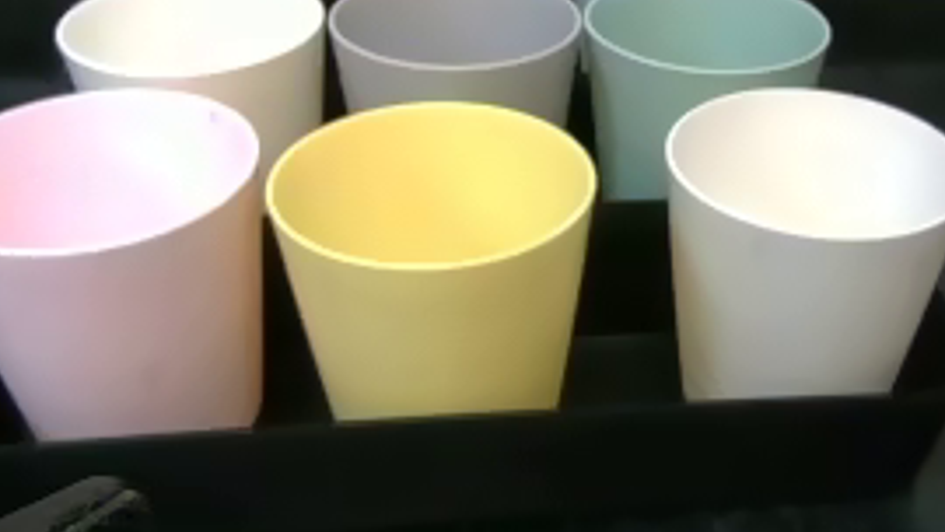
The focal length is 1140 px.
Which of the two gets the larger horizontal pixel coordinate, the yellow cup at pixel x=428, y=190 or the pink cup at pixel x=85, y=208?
the yellow cup
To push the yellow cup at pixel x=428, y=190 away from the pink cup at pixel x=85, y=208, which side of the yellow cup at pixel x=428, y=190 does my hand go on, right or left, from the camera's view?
left
